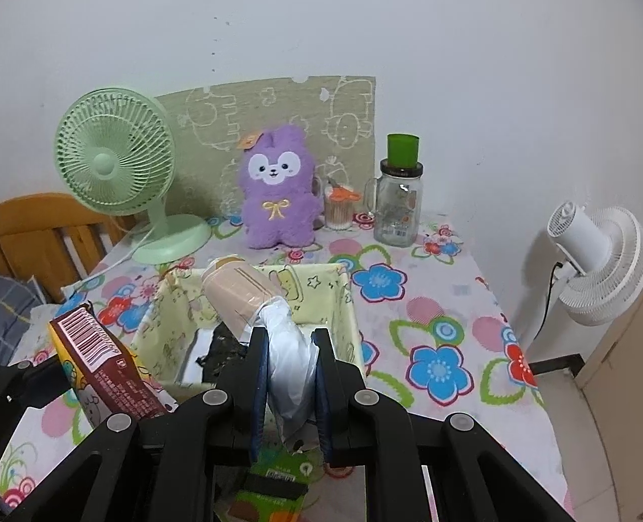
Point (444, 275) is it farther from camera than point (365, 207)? no
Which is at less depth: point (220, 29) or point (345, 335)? point (345, 335)
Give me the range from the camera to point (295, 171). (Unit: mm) 514 millimetres
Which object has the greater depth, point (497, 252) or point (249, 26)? point (497, 252)
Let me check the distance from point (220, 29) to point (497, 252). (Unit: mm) 793 millimetres
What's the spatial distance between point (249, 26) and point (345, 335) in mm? 545 millimetres
